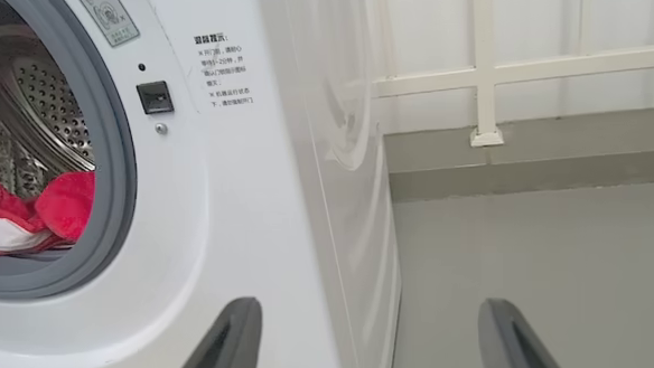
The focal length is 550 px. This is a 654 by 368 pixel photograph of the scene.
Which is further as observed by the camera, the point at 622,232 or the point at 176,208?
the point at 622,232

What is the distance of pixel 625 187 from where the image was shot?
3.777ft

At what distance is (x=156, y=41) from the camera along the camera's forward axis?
0.40 m

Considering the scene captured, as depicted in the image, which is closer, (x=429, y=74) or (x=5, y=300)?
(x=5, y=300)

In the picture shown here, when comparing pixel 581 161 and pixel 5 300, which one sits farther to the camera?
pixel 581 161

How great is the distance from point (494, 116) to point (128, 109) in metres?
1.16

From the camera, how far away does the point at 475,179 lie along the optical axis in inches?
48.95

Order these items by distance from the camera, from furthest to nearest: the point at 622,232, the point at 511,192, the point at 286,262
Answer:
the point at 511,192
the point at 622,232
the point at 286,262

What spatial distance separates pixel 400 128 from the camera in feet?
4.88

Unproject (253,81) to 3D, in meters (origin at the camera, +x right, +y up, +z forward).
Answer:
(-0.048, 0.066, 0.376)

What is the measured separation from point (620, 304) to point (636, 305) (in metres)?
0.02

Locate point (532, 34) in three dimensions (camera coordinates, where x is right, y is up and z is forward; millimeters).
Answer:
(470, 340, 1302)

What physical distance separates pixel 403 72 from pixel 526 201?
45.4 centimetres

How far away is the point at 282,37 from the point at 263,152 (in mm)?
78

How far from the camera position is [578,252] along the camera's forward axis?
95.9 cm

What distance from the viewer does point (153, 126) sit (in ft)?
1.39

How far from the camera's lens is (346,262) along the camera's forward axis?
0.52m

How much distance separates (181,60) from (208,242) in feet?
0.45

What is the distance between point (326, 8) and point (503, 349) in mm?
487

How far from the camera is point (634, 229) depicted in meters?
0.99

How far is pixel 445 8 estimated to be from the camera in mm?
1322

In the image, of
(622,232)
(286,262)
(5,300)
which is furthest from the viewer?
(622,232)

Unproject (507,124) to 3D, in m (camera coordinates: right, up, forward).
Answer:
(0.462, 0.150, 1.426)
